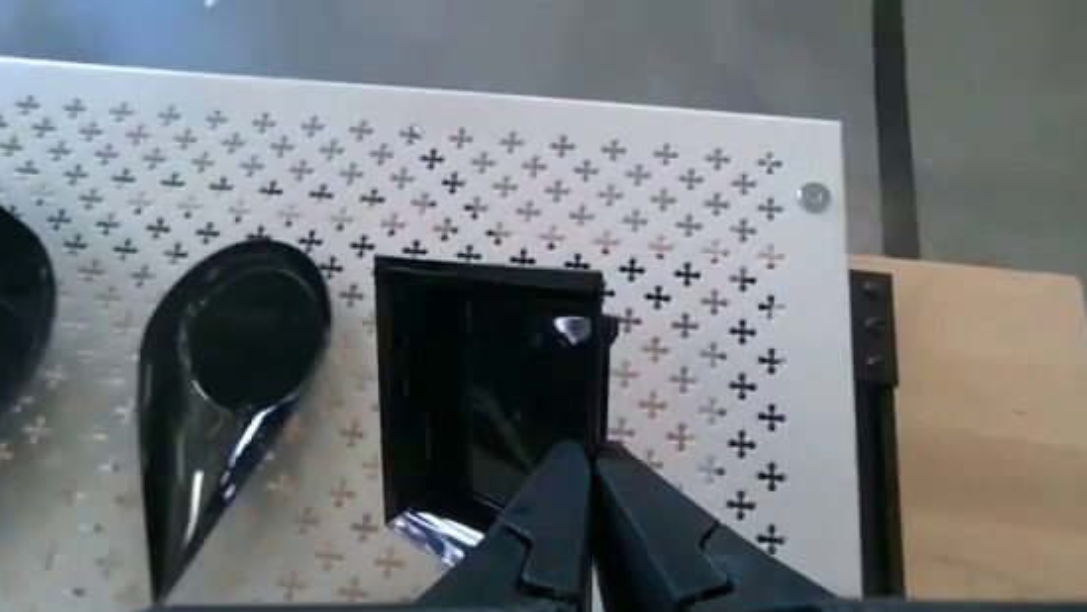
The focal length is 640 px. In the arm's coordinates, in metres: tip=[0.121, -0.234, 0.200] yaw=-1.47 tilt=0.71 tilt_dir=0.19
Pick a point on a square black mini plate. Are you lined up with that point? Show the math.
Square black mini plate: pixel (484, 377)
Spot straight below the gripper: (590, 508)
Offset right in the image ≈ -0.020 m
Offset up in the image ≈ 0.019 m
Image right, in the arm's axes = (cos(yaw), sin(yaw)) = (cos(-1.47), sin(-1.47)) = (0.101, -0.995)
Image up, in the arm's axes = (-sin(yaw), cos(yaw)) = (0.995, 0.101)
Move = offset right × image right + offset up × image up = -0.020 × (0.101, -0.995) + 0.019 × (0.995, 0.101) = (0.017, 0.022) m
Target = tip + move = (0.121, -0.234) + (0.017, 0.022) = (0.138, -0.212) m
Length of the move = √(0.017² + 0.022²) = 0.028 m
Lined up (within 0.02 m)? 0.028 ≥ 0.02, so no
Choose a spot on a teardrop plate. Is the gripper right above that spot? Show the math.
Teardrop plate: pixel (234, 399)
Spot straight below the gripper: (590, 508)
Offset right in the image ≈ -0.090 m
Offset up in the image ≈ 0.025 m
Image right, in the arm's axes = (cos(yaw), sin(yaw)) = (cos(-1.47), sin(-1.47)) = (0.101, -0.995)
Image up, in the arm's axes = (-sin(yaw), cos(yaw)) = (0.995, 0.101)
Move = offset right × image right + offset up × image up = -0.090 × (0.101, -0.995) + 0.025 × (0.995, 0.101) = (0.016, 0.092) m
Target = tip + move = (0.121, -0.234) + (0.016, 0.092) = (0.137, -0.142) m
Length of the move = √(0.016² + 0.092²) = 0.093 m
Lined up (within 0.02 m)? 0.093 ≥ 0.02, so no
